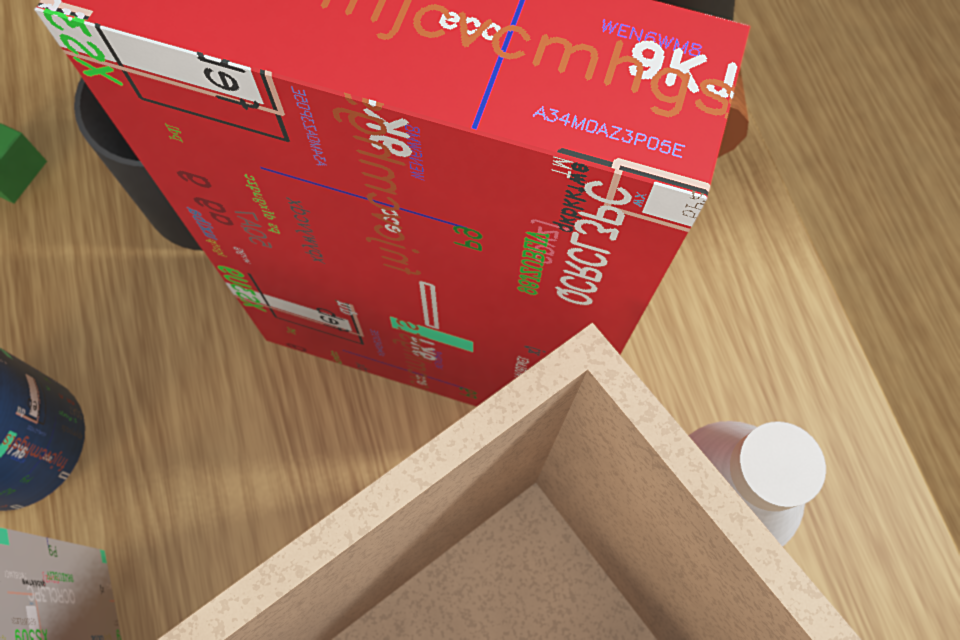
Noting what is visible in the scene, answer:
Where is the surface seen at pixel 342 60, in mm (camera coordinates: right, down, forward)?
(-38, -71, 226)

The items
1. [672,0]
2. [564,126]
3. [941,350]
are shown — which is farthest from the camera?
[941,350]

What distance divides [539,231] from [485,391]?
7.91 inches

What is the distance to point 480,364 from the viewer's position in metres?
0.41

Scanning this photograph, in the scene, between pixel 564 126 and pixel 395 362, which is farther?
pixel 395 362

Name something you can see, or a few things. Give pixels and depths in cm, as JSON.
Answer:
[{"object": "box", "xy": [421, 163], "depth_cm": 24.3}]

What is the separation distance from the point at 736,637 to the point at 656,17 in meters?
0.22

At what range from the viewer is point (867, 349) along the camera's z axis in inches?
57.33

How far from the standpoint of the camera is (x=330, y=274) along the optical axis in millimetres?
355

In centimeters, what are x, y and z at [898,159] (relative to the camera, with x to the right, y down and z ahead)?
(80.5, -30.9, 159.3)

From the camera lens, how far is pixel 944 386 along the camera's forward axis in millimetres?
1434

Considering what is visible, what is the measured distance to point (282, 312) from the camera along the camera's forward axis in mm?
431

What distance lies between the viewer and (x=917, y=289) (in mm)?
1498

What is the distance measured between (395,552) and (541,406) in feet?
0.33

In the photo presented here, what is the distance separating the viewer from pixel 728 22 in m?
0.23

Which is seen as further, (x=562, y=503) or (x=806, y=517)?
(x=806, y=517)

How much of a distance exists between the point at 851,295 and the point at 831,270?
0.187 feet

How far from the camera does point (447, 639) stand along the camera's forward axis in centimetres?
43.8
